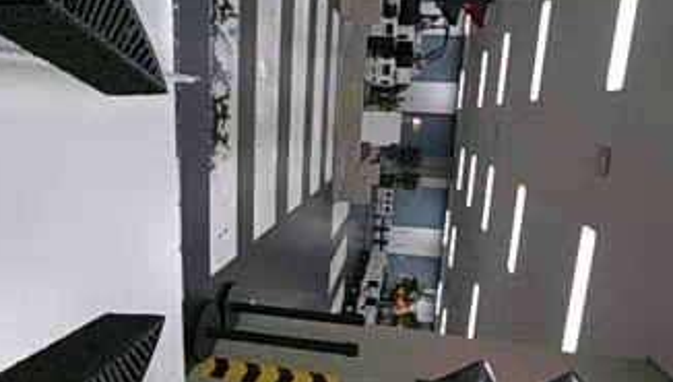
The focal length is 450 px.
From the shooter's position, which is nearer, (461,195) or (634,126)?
(634,126)

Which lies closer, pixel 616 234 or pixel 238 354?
pixel 238 354

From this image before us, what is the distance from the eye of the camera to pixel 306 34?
4323mm

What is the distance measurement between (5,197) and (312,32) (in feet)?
14.847

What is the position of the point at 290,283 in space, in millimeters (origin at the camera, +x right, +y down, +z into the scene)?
(-475, 948, 4519)

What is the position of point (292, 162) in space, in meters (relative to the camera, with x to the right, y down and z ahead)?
(-0.417, -0.267, 4.183)

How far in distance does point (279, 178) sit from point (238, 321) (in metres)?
1.322

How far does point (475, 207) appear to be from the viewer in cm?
970.0

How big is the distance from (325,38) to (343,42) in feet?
4.673

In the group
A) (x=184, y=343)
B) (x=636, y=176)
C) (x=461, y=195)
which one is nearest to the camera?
(x=184, y=343)

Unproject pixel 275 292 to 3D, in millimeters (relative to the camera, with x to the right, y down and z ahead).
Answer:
(-552, 916, 4004)

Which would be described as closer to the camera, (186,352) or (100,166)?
(100,166)

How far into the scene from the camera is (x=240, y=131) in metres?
2.868

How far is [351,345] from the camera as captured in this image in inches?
92.69

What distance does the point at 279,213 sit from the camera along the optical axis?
12.957 ft

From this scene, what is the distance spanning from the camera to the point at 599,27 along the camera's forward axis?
163.73 inches

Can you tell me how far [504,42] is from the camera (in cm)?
830.2

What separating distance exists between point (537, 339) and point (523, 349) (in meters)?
2.415

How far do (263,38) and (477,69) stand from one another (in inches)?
354.55

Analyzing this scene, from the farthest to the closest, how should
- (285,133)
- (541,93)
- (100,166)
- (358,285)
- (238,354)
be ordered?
(358,285) → (541,93) → (285,133) → (238,354) → (100,166)

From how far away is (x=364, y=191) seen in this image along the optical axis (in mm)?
6908

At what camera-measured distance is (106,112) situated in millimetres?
464

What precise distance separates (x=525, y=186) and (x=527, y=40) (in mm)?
2253
